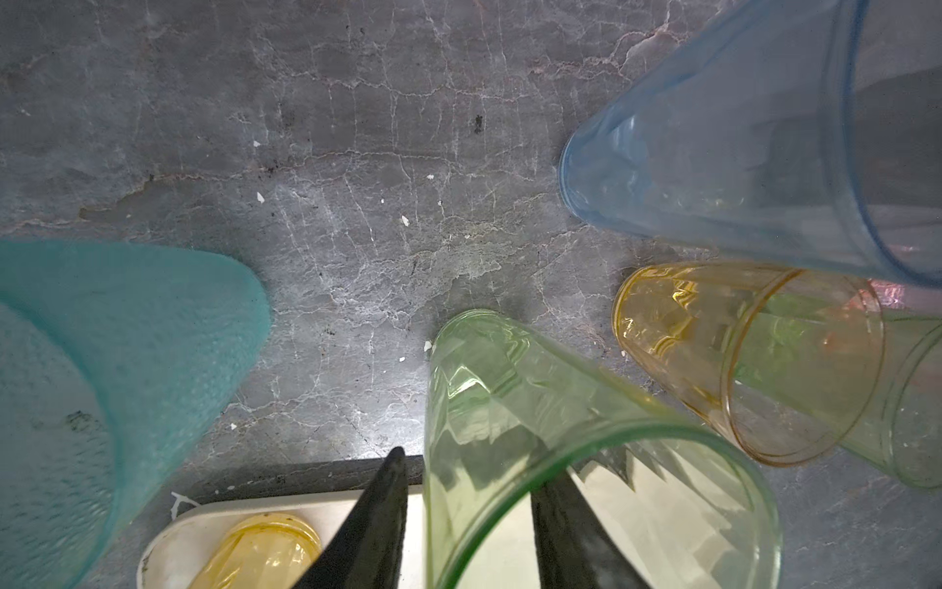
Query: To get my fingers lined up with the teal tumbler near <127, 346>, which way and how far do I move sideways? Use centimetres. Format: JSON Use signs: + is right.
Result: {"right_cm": -7.7}
